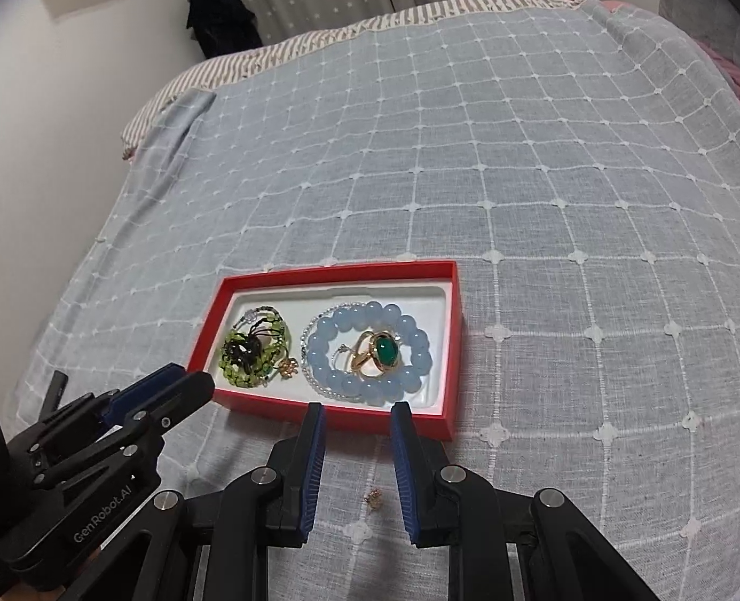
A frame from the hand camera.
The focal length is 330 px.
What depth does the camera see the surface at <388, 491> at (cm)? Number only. 17.1
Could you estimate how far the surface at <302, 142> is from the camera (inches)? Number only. 20.9
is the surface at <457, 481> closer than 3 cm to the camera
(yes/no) No.
